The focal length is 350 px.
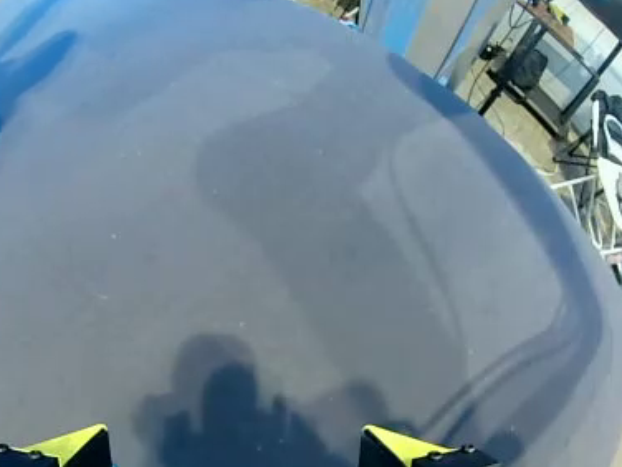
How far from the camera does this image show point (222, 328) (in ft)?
0.92

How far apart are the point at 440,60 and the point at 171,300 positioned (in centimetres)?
85.9

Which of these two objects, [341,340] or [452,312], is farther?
[452,312]

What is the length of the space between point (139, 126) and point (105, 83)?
114 mm

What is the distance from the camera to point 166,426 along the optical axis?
0.769 feet

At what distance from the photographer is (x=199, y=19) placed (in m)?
0.47

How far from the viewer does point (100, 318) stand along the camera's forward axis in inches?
10.22

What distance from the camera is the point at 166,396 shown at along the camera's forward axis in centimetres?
24.5

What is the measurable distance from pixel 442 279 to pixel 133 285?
11.93 inches

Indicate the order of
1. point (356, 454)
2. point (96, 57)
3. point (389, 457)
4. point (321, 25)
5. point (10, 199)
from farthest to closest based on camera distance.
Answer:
point (321, 25) → point (96, 57) → point (10, 199) → point (356, 454) → point (389, 457)

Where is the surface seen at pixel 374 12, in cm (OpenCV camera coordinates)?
(19.6, -58.3, 77.9)

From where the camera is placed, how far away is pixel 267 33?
1.553ft

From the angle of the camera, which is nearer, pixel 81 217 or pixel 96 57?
pixel 81 217

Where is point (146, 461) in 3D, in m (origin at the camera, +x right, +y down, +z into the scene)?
(-0.129, 0.184, 0.217)

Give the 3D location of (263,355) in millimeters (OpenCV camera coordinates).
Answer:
(-38, 101, 278)

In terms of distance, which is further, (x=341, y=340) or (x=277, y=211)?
(x=277, y=211)

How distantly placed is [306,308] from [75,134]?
1.093 feet

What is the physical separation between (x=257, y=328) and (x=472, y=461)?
0.24 m

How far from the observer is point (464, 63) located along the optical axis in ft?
2.59

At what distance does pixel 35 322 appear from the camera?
24.3cm

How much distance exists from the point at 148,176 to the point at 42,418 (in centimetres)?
26.1

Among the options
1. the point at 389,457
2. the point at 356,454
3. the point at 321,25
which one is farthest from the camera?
the point at 321,25

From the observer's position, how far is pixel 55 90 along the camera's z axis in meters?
0.37
